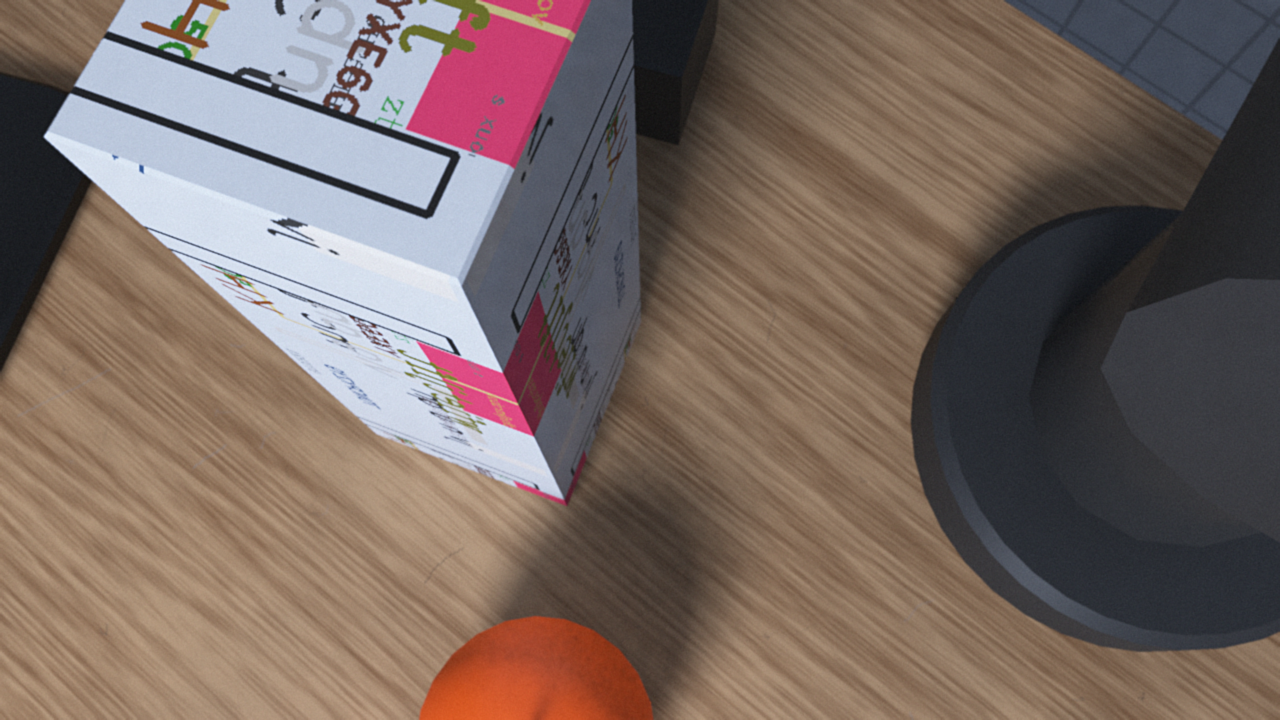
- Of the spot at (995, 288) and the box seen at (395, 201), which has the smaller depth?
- The box seen at (395, 201)
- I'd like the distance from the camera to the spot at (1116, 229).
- About 34.7cm
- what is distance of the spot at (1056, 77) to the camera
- About 40.3cm
